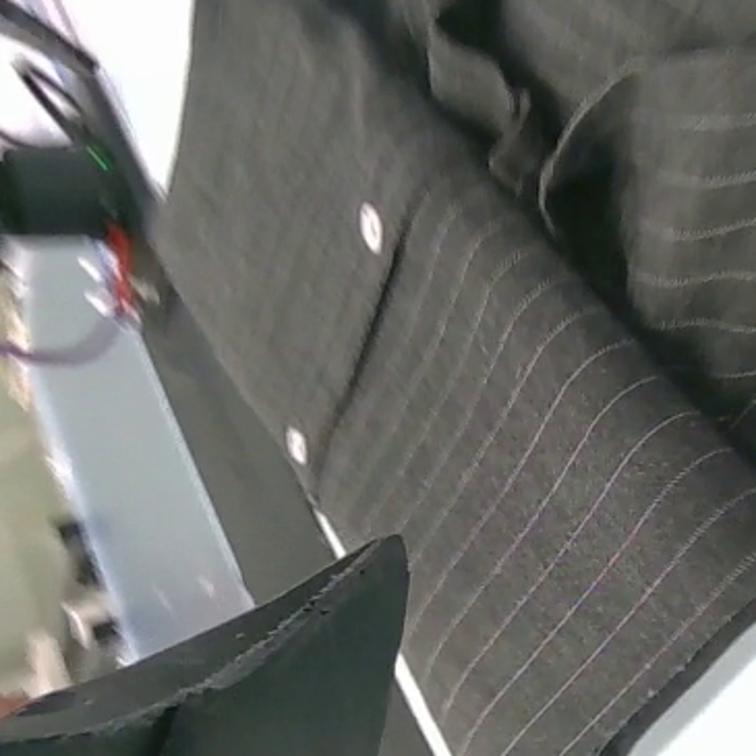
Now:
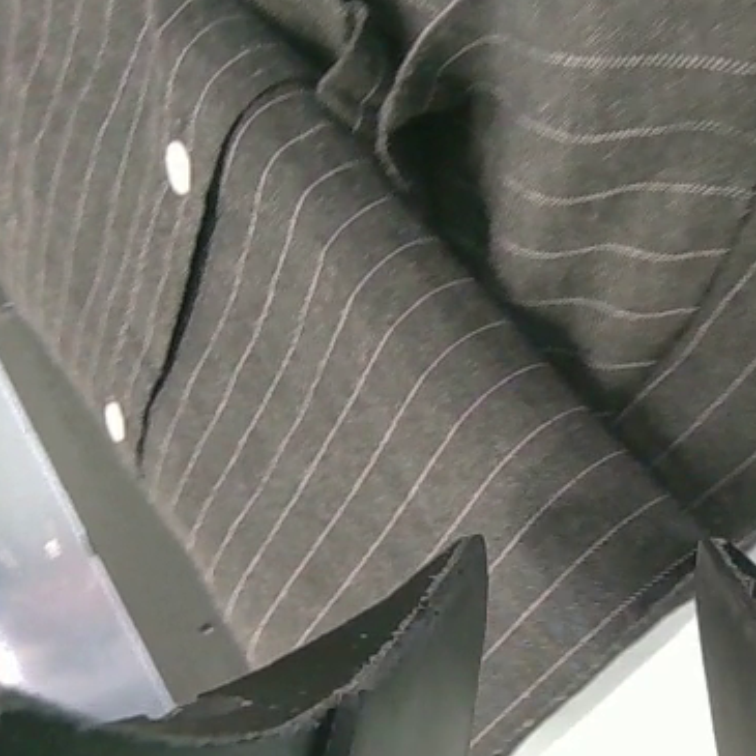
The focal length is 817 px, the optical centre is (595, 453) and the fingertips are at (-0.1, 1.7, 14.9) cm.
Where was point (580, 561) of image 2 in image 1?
[693, 540]
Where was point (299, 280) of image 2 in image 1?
[467, 313]
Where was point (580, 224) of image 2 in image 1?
[705, 256]
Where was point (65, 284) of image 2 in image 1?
[265, 333]
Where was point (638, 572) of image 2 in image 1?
[743, 549]
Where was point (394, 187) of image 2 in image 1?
[549, 236]
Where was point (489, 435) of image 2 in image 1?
[619, 433]
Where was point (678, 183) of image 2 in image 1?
out of view
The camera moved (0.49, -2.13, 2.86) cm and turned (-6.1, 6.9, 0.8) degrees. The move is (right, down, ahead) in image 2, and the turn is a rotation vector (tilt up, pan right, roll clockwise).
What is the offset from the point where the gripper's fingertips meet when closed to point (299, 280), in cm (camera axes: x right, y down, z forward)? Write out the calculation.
In image 1: (467, 313)
Lens distortion: small
Corrected for the turn = (467, 313) rotated by (6.1, -6.9, -0.8) degrees = (356, 219)
Parallax in y = 219 - 280 = -61 px
Pixels from centre = 219 - 453 = -234 px
Depth = (focal length * move down - pixels from centre * move ahead) / parallax = (817 * (-2.13) - (-234) * 2.86) / (-61) = (-1740.21 - (-669.24)) / (-61) = -1070.97 / (-61) = 17.6 cm
Right of the camera = (x - centre x) * depth / focal length = (299 - 595) * 17.6 / 817 = -6.4 cm
Down from the camera = (y - centre y) * depth / focal length = (280 - 453) * 17.6 / 817 = -3.7 cm
From the fingertips = (right, down, depth) - fingertips = (-6.4, -3.7, 17.6) - (-0.1, 1.7, 14.9) = (-6.3, -5.4, 2.7) cm
Between the fingers? no
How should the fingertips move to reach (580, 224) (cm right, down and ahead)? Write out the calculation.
In image 1: (705, 256)
Lens distortion: small
Corrected for the turn = (705, 256) rotated by (6.1, -6.9, -0.8) degrees = (604, 162)
Parallax in y = 162 - 224 = -62 px
Pixels from centre = 162 - 453 = -291 px
Depth = (focal length * move down - pixels from centre * move ahead) / parallax = (817 * (-2.13) - (-291) * 2.86) / (-62) = (-1740.21 - (-832.26)) / (-62) = -907.95 / (-62) = 14.6 cm
Right of the camera = (x - centre x) * depth / focal length = (580 - 595) * 14.6 / 817 = -0.3 cm
Down from the camera = (y - centre y) * depth / focal length = (224 - 453) * 14.6 / 817 = -4.1 cm
From the fingertips = (right, down, depth) - fingertips = (-0.3, -4.1, 14.6) - (-0.1, 1.7, 14.9) = (-0.2, -5.8, -0.3) cm
Between the fingers? no
